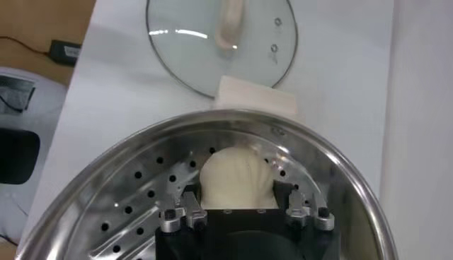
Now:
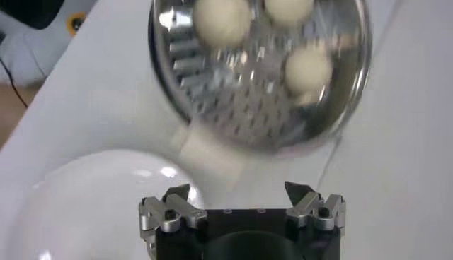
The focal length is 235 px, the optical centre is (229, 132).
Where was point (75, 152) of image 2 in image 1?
out of view
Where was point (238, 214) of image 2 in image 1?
on the gripper
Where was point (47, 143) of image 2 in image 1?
out of view
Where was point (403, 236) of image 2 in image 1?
out of view
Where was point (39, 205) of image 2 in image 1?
out of view
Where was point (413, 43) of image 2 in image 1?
[431, 104]
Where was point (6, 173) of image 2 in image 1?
out of view
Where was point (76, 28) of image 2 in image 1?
hidden
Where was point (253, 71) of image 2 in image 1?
out of view
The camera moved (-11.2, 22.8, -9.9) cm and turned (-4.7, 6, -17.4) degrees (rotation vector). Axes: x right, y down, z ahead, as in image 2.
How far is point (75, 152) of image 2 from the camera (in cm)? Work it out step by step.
Same point in image 1: out of view, so can't triangulate
Depth: about 39.5 cm
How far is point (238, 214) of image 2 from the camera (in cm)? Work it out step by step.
Same point in image 1: it moves with the camera, so can't triangulate
Depth: about 16.1 cm
